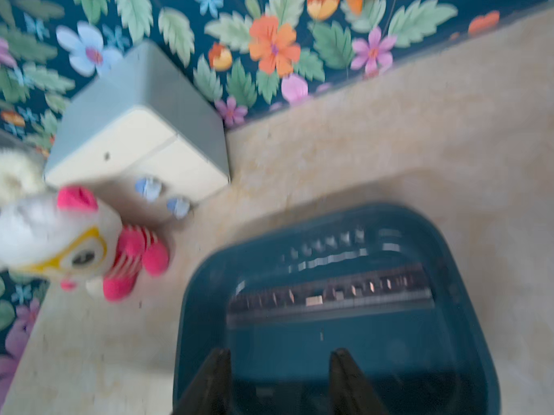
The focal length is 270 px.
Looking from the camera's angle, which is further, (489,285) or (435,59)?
(435,59)

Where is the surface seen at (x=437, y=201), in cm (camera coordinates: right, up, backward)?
(15.6, 0.6, -26.6)

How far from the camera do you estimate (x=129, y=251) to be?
0.36 metres

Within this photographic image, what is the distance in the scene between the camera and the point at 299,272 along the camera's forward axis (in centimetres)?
29.5

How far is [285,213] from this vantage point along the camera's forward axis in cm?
34.4

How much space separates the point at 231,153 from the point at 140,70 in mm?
166

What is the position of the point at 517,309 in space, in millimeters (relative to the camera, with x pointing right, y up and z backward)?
(182, -72, -207)

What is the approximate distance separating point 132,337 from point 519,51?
57.4 centimetres

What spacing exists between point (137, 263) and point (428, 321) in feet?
1.19

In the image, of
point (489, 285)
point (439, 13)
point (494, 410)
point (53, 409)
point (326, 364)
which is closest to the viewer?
point (494, 410)

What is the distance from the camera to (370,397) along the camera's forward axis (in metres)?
0.07

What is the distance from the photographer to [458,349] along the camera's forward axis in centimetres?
20.8

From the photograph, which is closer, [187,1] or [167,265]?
[187,1]

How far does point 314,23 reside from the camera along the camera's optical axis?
1.147 feet

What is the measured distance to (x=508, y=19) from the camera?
0.32m

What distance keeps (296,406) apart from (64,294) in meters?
0.50

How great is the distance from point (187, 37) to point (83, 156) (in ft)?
0.66

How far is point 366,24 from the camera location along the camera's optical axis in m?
0.35

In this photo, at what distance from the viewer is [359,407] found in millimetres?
68

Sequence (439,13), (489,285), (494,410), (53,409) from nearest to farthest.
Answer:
(494,410)
(489,285)
(439,13)
(53,409)

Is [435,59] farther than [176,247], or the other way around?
[176,247]

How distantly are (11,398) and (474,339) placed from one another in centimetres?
69.6

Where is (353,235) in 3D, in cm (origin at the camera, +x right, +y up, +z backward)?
(7.2, -2.5, -25.5)
